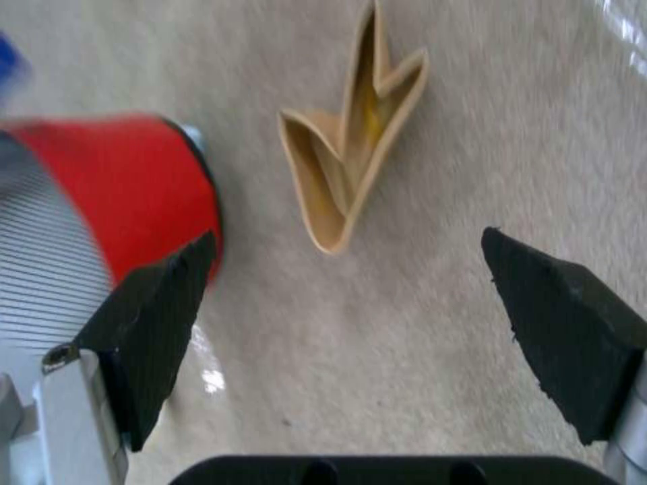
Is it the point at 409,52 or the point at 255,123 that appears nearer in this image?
the point at 409,52

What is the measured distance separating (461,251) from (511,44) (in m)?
0.125

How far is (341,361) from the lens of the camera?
0.360m

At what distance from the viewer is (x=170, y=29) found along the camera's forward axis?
0.478m

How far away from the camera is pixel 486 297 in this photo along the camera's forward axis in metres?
0.272

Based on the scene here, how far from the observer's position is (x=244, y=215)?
0.426 meters

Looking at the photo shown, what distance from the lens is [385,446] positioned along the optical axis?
1.108 ft

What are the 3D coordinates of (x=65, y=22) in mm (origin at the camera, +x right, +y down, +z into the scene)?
(-531, -340, 671)

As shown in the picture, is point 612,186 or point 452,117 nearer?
point 612,186

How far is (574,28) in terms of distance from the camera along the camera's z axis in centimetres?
22.7

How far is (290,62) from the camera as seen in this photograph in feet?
1.191

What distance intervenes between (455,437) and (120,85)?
643mm

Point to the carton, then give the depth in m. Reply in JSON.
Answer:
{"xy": [351, 162], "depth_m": 0.297}

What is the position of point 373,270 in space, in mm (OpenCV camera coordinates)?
(49, 20, 329)

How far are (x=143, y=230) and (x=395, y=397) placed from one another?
0.267 metres

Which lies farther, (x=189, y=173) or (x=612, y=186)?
(x=189, y=173)

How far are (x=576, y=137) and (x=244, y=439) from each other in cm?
45.8

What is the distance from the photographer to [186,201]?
1.106 ft
